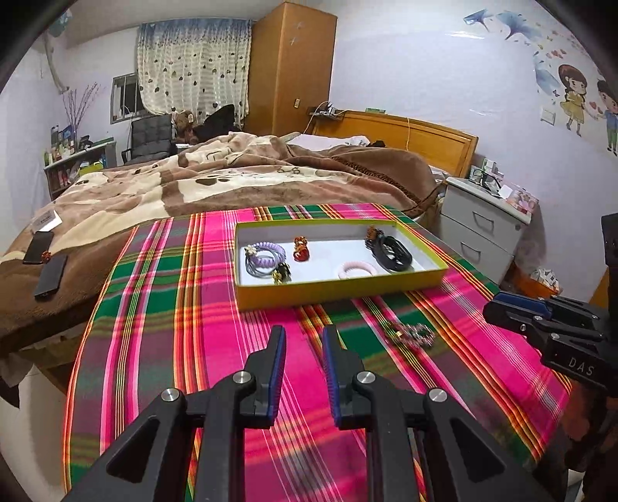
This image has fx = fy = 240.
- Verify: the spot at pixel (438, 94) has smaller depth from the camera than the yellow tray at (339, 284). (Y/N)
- N
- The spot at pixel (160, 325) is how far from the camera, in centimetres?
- It's about 20.6 cm away.
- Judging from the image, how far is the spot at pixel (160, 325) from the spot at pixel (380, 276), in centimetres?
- I get 24.5 cm.
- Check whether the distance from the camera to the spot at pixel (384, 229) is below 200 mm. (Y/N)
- N
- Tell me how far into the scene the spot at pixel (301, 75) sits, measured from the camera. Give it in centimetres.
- Its depth is about 157.6 cm.
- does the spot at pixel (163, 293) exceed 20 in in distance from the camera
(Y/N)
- N
